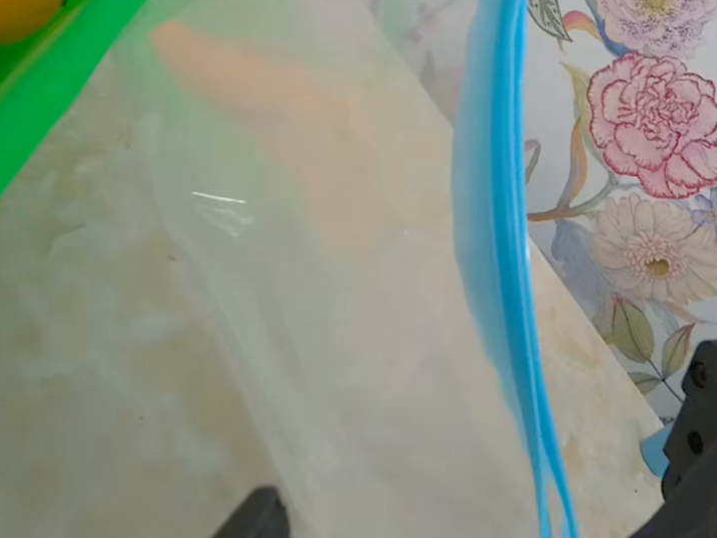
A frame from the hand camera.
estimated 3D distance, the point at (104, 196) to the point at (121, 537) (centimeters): 14
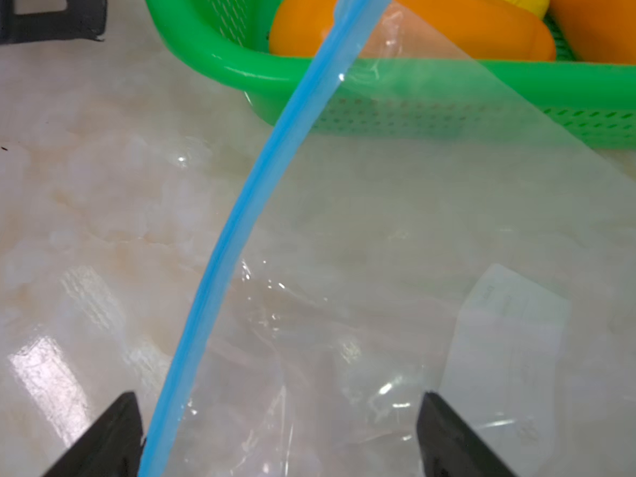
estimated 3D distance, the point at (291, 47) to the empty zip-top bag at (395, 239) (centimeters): 11
